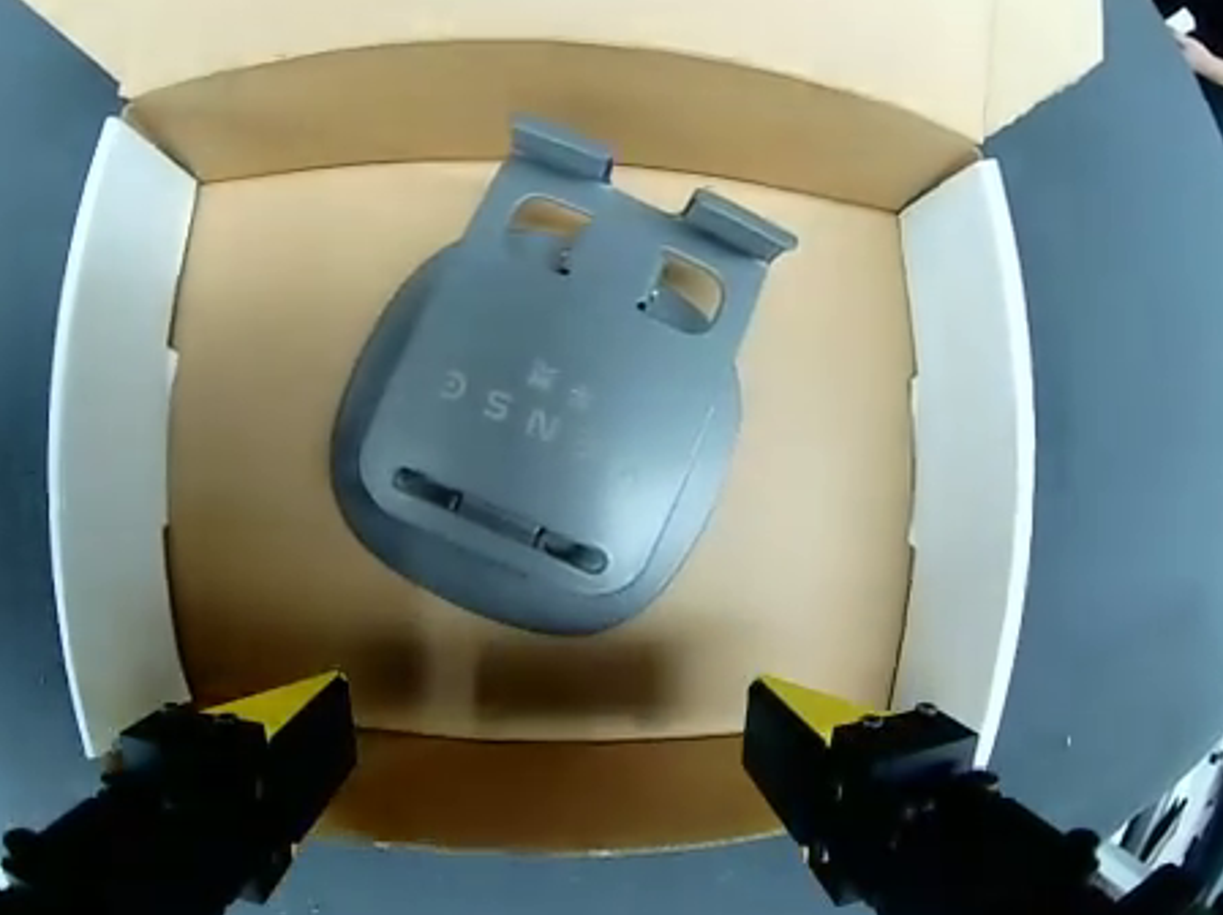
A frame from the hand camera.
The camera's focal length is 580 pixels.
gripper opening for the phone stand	3 inches
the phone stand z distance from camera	4 inches
